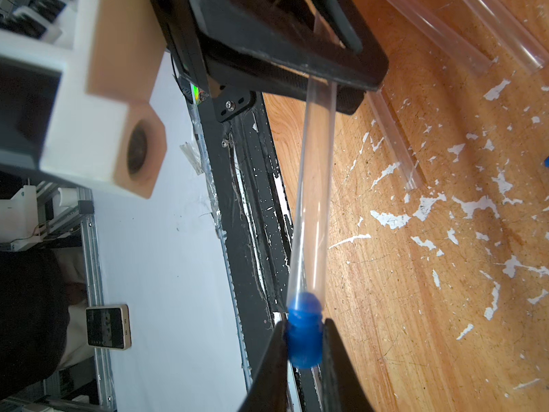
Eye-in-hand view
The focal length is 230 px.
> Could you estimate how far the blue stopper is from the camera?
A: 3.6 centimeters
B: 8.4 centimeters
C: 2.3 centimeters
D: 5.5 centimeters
B
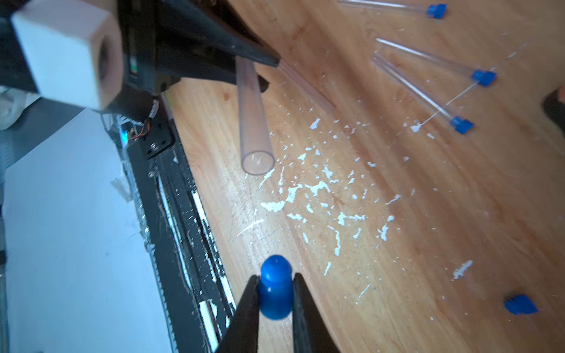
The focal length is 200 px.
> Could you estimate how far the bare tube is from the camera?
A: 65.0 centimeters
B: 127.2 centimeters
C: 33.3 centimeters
C
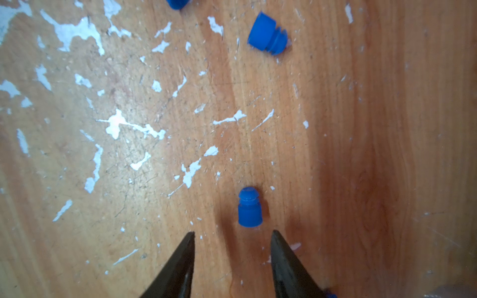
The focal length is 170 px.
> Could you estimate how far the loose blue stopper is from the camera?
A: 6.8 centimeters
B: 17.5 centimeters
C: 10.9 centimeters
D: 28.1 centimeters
C
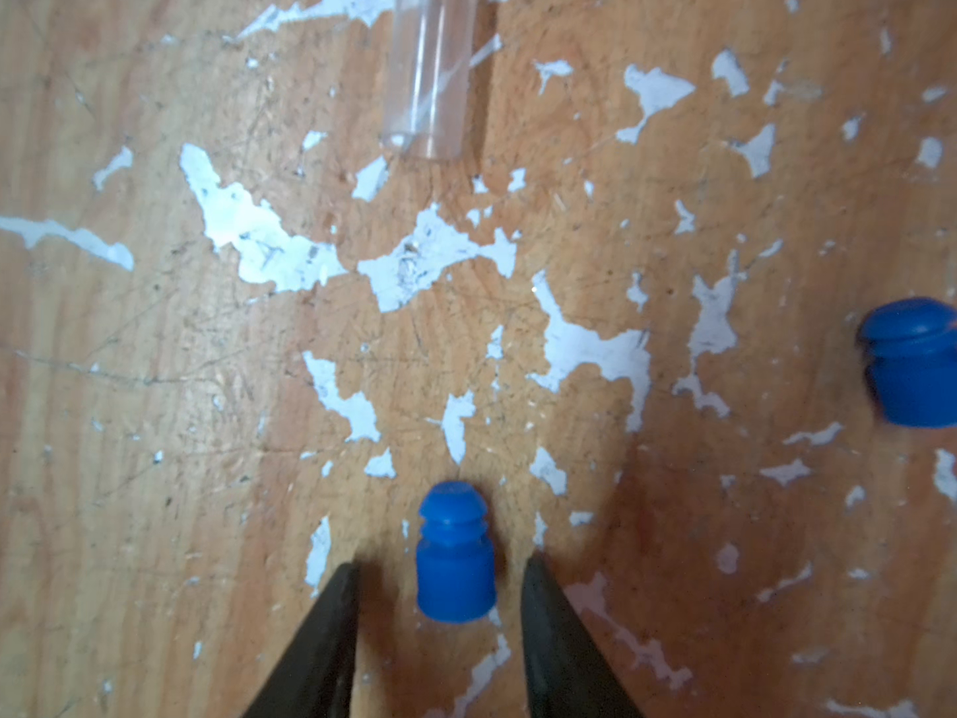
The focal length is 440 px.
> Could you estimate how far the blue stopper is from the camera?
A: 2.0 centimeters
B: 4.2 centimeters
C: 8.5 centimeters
C
